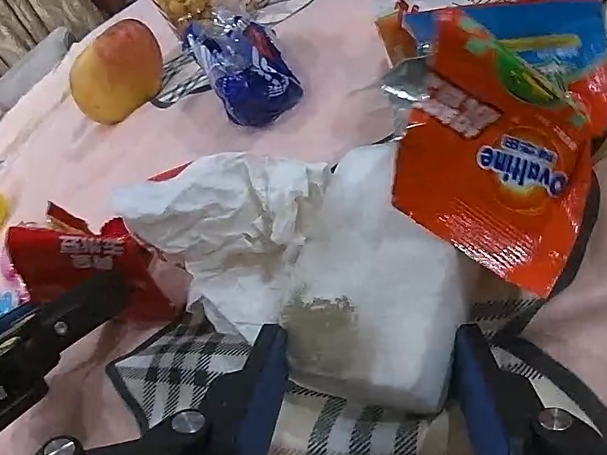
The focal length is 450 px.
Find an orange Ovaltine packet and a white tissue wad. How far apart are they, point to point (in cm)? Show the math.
Orange Ovaltine packet: pixel (493, 158), depth ~ 12.0 cm
White tissue wad: pixel (379, 297), depth ~ 11.0 cm
Gap across the image ~ 4.8 cm
Depth gap = 12.0 - 11.0 = 1.0 cm
Total distance = sqrt(gap across the image**2 + depth gap**2) = sqrt(4.8**2 + 1.0**2) = 4.9 cm
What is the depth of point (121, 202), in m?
0.137
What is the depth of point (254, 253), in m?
0.134
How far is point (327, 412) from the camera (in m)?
0.118
